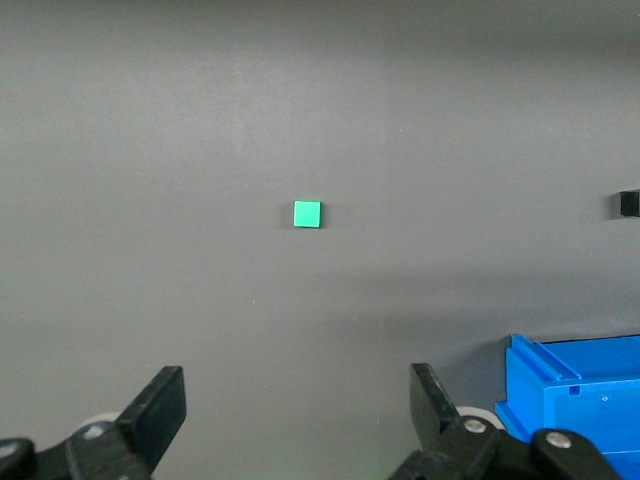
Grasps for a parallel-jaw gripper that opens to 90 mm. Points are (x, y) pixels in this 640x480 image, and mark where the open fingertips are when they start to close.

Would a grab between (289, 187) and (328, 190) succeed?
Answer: No

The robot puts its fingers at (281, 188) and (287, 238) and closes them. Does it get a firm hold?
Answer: No

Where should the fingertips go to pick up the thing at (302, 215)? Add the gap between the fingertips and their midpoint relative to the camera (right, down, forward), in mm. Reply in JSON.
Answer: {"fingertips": [[288, 212], [326, 214]], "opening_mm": 56, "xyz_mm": [-23, -45, 572]}

